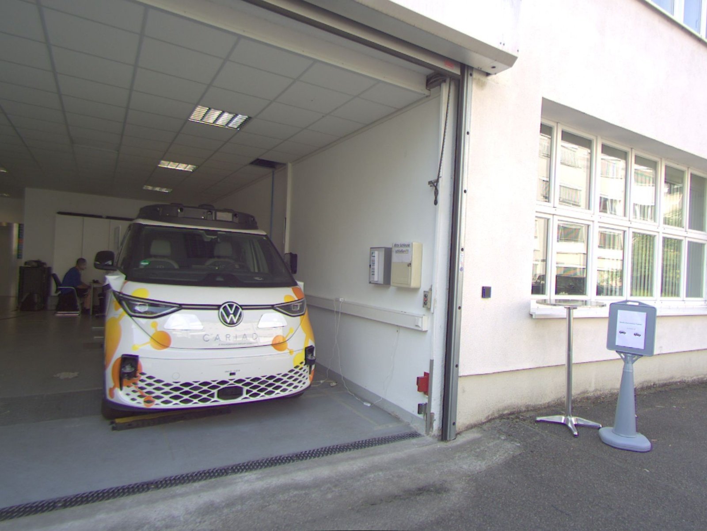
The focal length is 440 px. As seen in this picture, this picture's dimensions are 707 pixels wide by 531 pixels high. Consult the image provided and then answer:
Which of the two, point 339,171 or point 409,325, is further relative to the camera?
point 339,171

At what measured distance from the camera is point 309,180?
6.40 metres

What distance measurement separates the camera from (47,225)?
11.7 metres

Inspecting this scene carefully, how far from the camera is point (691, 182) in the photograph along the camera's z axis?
722 centimetres

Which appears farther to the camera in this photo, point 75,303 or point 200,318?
point 75,303

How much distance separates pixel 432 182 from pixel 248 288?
1.98 m

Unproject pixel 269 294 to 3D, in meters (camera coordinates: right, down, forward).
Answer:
(-0.81, 0.27, 4.23)

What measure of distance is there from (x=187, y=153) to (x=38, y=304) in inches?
272

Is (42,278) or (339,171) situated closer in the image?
(339,171)

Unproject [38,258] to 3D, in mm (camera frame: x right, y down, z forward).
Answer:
(-8225, -177, 11568)

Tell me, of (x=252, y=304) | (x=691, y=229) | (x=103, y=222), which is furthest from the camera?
(x=103, y=222)

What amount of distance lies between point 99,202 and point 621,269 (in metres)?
12.5

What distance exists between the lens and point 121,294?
148 inches

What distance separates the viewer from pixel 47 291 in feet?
38.1

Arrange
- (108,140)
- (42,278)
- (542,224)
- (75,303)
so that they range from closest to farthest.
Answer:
(542,224)
(108,140)
(75,303)
(42,278)

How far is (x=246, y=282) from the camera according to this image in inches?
165

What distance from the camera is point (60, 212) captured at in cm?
1159

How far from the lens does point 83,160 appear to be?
7.86 m

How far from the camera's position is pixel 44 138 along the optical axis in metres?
6.43

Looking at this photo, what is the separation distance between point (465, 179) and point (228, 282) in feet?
7.79

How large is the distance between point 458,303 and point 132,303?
9.26 feet

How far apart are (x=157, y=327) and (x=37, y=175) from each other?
8113 millimetres

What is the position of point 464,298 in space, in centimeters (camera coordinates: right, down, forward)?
(100, 28, 392)
